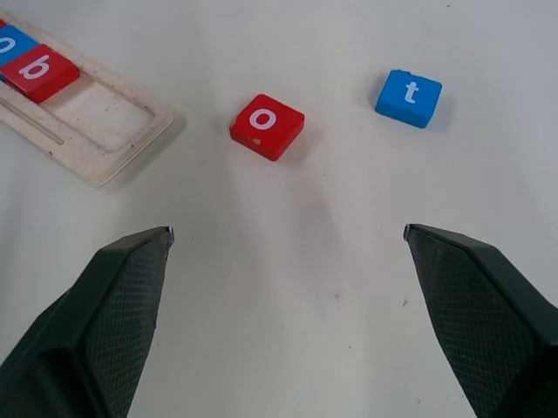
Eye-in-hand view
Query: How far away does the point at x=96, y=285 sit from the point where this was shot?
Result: About 6.5 cm.
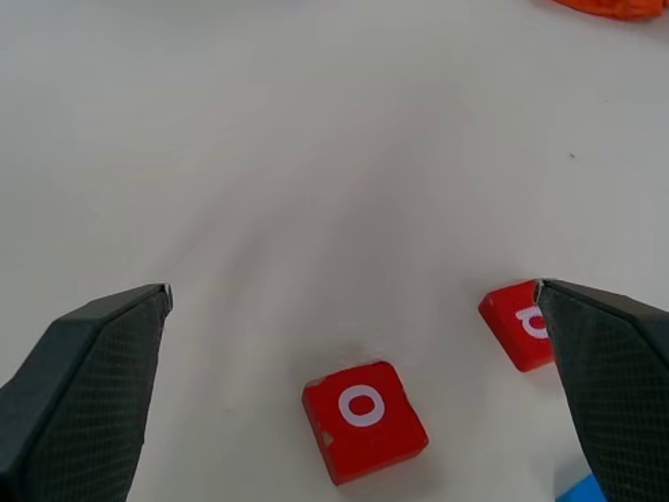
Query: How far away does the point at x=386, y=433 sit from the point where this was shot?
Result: About 16.6 cm.
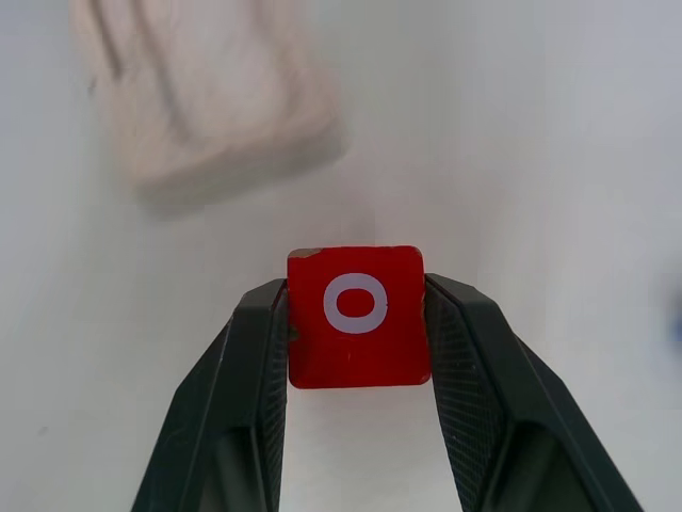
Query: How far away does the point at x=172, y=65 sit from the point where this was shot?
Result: About 12.0 cm.
